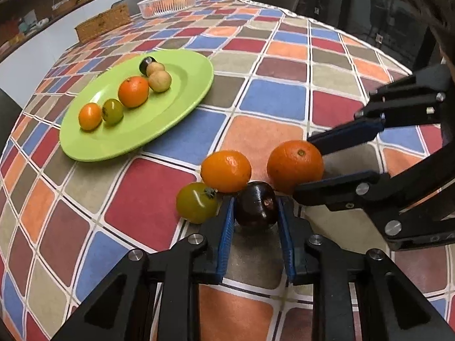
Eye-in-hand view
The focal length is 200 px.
If the wicker box near (x=103, y=24) had to be moved to sit on the centre marker, should it go right or left?
=> right
From the camera's view, a person staring at the larger orange near (x=295, y=166) hears 'look at the green tomato near (x=195, y=202)'. Which way do they turn, left or right?
=> left
Which way should I push the larger orange near (x=295, y=166) to get it farther from the green tomato near (x=195, y=202): left or right, from the camera's view?
=> right
